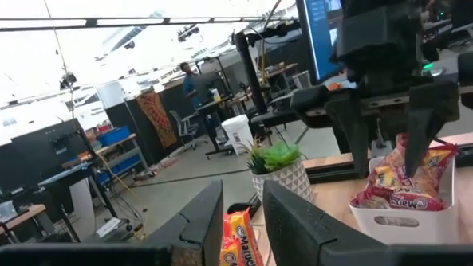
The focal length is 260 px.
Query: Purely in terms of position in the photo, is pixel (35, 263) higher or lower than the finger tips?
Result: Pixel (35, 263) is lower in the photo.
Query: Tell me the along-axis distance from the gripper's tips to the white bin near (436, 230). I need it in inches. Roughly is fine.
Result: About 8 in, forward only.
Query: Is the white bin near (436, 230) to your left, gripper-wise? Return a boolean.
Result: False
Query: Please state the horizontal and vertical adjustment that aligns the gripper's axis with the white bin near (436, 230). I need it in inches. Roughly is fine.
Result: You'd move 12 in to the right and 7 in down.
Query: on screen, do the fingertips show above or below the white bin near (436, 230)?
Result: The fingertips appear above the white bin near (436, 230) in the picture.
